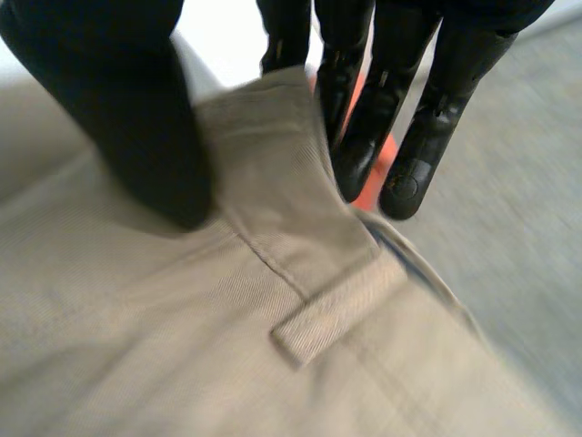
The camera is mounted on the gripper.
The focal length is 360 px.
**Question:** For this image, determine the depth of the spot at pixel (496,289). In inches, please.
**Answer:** 21.5 inches.

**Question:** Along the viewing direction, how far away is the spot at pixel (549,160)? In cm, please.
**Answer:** 59.1 centimeters.

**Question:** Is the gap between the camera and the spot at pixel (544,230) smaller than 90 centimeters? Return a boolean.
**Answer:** True

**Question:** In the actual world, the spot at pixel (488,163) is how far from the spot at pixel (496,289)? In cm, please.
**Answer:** 23.3 centimeters.

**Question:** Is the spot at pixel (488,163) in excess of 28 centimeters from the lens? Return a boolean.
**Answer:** True

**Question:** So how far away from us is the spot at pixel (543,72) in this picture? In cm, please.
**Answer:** 66.9 centimeters.

